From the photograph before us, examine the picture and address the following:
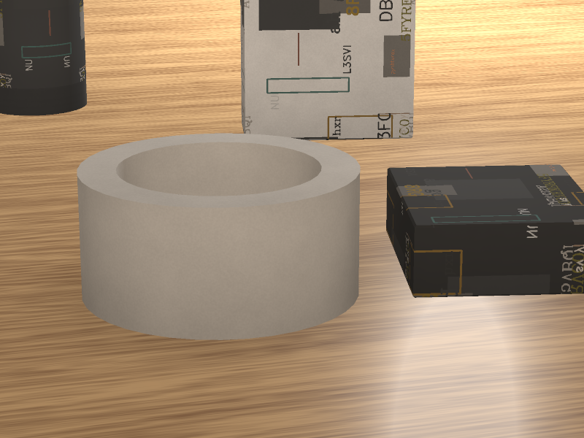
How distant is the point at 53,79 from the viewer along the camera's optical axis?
2.932 ft

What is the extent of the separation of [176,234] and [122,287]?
32 mm

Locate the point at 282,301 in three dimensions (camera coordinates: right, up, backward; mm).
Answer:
(-3, -29, -576)

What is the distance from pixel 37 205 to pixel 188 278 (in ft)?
0.60

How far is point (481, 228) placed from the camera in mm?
609

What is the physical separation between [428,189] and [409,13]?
0.646 feet

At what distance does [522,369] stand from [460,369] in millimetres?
21

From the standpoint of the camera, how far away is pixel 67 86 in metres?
0.90

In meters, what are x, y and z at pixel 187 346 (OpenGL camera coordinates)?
(-0.036, -0.044, -0.569)

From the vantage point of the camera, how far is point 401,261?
0.65 m

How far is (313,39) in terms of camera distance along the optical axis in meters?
0.83

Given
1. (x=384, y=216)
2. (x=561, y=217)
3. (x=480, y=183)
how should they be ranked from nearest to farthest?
(x=561, y=217) → (x=480, y=183) → (x=384, y=216)

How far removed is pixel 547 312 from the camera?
1.971 ft

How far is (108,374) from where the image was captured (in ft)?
1.78

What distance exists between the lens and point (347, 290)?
1.971ft

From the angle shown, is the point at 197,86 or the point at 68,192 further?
the point at 197,86

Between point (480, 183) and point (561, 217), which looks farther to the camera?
point (480, 183)
